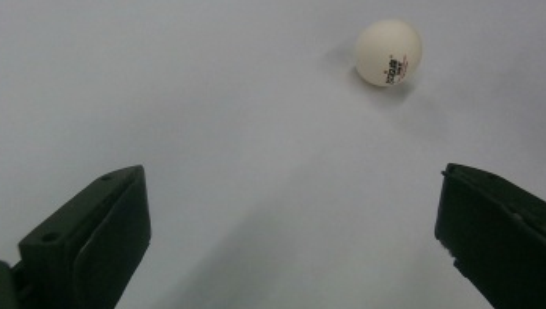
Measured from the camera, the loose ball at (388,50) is 20 cm away.
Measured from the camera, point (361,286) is 15 cm away.
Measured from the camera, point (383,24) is 20 cm away.
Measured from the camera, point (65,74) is 19 cm away.
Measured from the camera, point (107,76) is 20 cm away.
